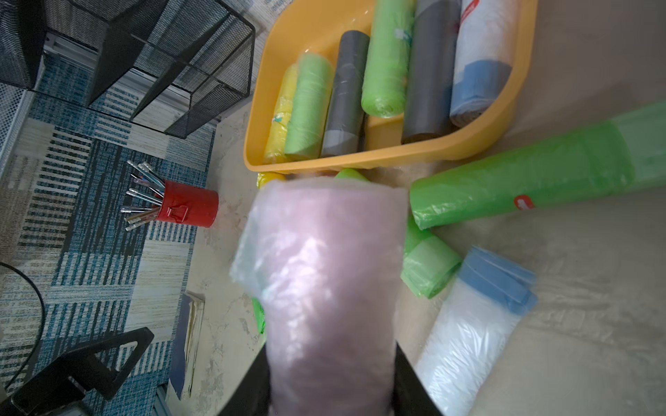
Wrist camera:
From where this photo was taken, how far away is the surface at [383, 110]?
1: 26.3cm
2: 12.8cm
1
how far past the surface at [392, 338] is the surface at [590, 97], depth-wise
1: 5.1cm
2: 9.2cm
2
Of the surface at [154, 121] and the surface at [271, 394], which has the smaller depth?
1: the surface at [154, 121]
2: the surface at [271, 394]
2
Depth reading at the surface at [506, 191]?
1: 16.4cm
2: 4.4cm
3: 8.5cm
1
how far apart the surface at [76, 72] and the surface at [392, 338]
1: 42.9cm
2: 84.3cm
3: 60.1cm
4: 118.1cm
2
